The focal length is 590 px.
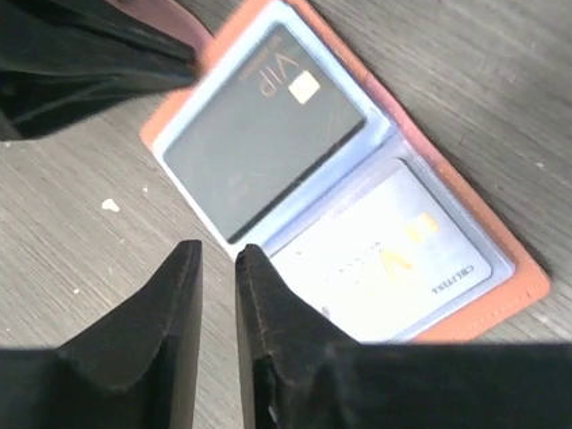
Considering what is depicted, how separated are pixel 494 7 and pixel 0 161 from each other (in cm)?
27.7

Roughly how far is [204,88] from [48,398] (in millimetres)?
225

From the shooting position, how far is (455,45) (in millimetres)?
210

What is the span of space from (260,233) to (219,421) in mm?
113

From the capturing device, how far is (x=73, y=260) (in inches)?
12.81

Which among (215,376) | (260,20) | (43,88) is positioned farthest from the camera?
(215,376)

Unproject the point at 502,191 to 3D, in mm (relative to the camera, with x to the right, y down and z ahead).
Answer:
(76, -8, 216)

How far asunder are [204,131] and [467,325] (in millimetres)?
132

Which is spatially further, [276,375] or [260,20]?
[260,20]

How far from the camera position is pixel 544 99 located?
20.3 centimetres

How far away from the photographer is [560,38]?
0.20 meters

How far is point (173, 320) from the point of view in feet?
0.31

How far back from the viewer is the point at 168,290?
4.21 inches

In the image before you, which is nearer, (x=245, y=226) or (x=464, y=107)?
(x=464, y=107)

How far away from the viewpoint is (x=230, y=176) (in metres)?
0.25

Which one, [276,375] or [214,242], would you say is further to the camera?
[214,242]

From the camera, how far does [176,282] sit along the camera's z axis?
0.11 m

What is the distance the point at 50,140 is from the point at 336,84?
17.1 cm

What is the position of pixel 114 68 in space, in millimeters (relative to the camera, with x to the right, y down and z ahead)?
(-63, -54, 208)

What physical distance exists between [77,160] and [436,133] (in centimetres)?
18.7

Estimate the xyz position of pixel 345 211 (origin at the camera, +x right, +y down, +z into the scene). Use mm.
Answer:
(23, -1, 234)

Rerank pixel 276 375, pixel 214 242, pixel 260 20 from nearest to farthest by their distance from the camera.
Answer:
pixel 276 375 → pixel 260 20 → pixel 214 242

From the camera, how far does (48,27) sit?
18.3 centimetres
